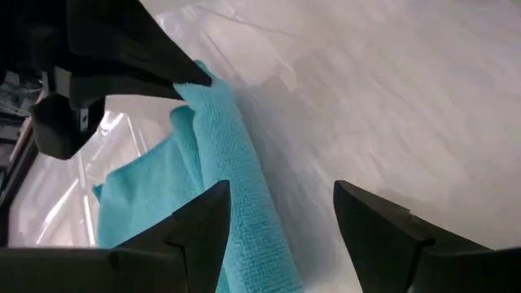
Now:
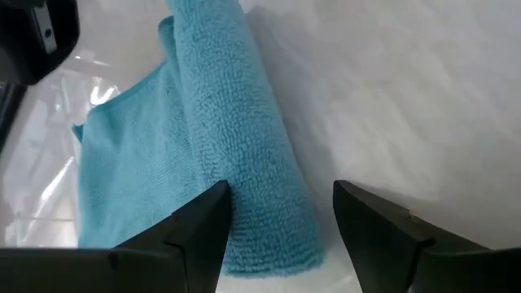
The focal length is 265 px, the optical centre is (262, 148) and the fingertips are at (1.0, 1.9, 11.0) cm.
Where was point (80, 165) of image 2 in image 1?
[98, 221]
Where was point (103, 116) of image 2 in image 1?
[119, 178]
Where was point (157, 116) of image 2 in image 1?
[165, 179]
